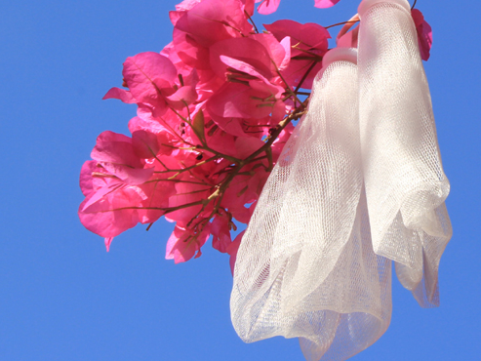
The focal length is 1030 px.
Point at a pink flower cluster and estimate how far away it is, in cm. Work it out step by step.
Position in the image: (202, 124)
Endpoints: (108, 243), (280, 20)
Size in pixels = sqrt((280 - 108)^2 + (243 - 20)^2) = 282 px
Physical size ≈ 15.2 cm
Distance = focal length * physical size / size in pixels = 1030 * 15.2 / 282 = 55.5 cm
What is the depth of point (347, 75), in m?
0.525
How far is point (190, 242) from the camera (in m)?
0.593
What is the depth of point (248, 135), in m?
0.559
